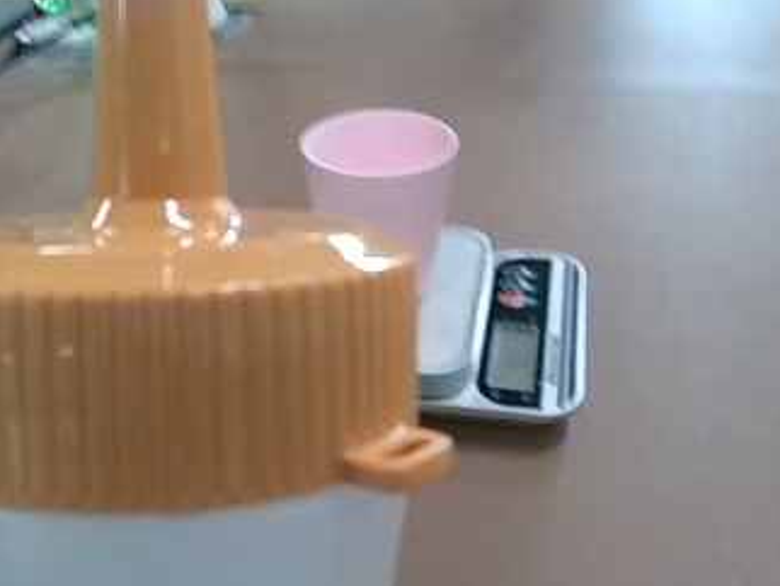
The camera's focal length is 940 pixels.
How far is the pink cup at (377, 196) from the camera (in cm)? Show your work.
Physical size ~ 7.0 cm
Opposite edges: (308, 186), (447, 207)
Apparent size = sqrt((447 - 308)**2 + (207 - 186)**2) = 141 px
Depth = focal length * physical size / apparent size = 940 * 7.0 / 141 = 46.7 cm
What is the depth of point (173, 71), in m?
0.09
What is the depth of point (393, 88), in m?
0.85
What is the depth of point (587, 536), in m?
0.41
